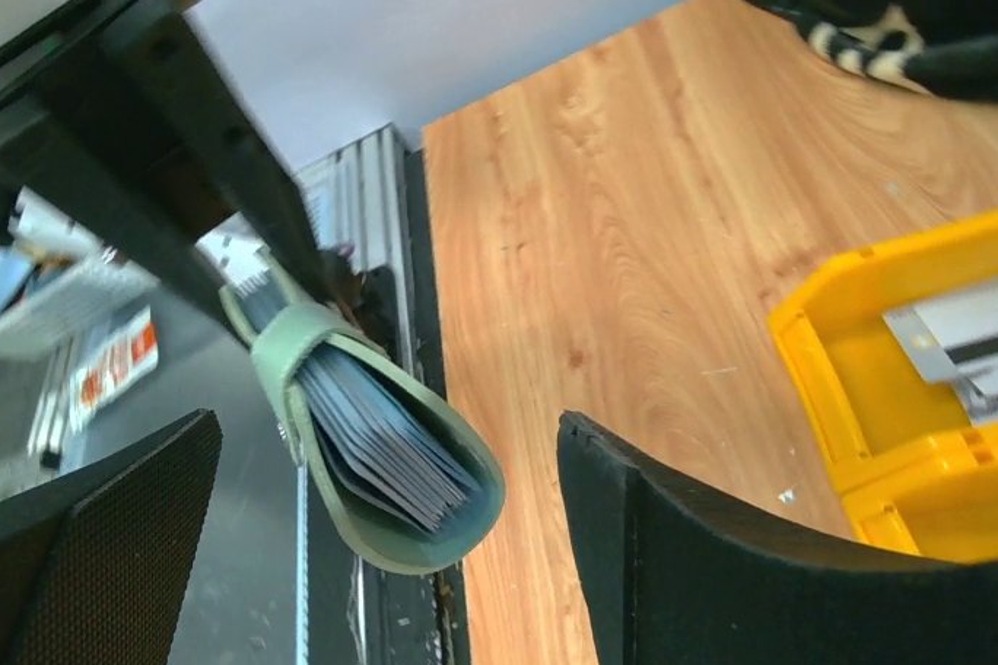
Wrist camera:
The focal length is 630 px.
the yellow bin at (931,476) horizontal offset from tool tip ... 25.3 cm right
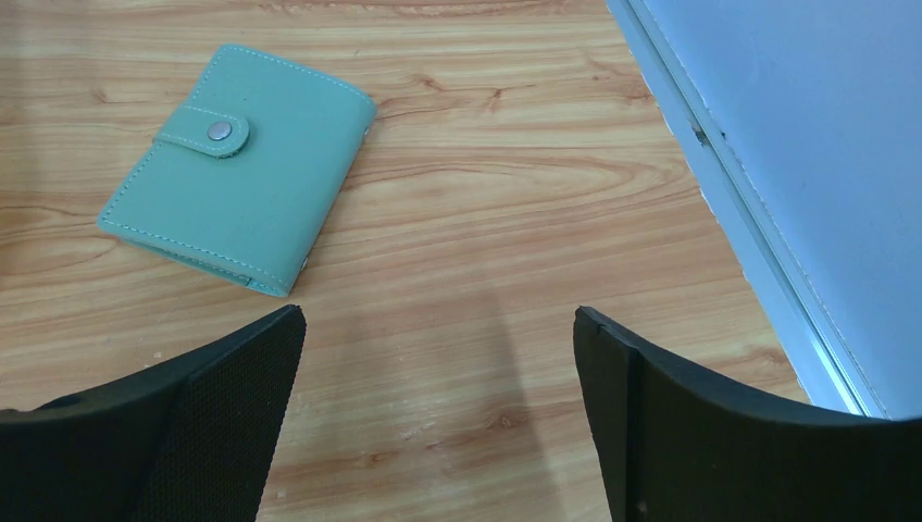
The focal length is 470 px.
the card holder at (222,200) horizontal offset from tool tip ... 8.6 cm left
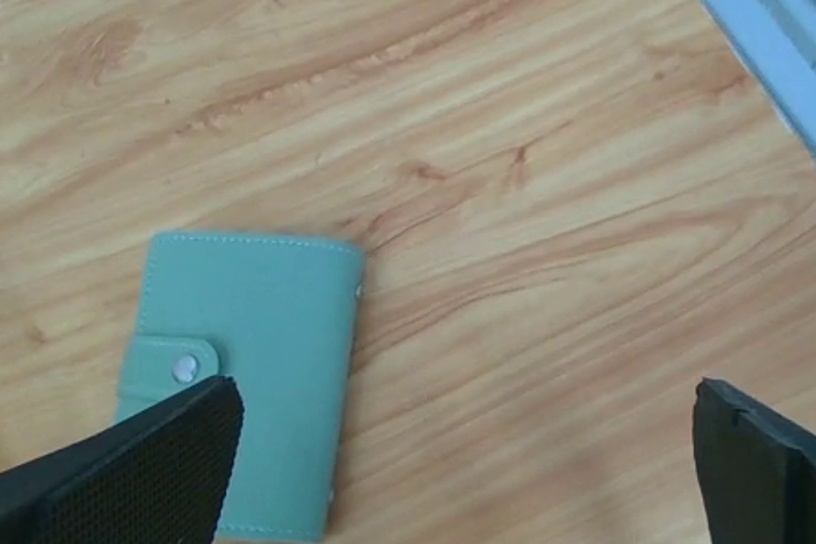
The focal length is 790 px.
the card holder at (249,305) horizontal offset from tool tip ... 8.0 cm left
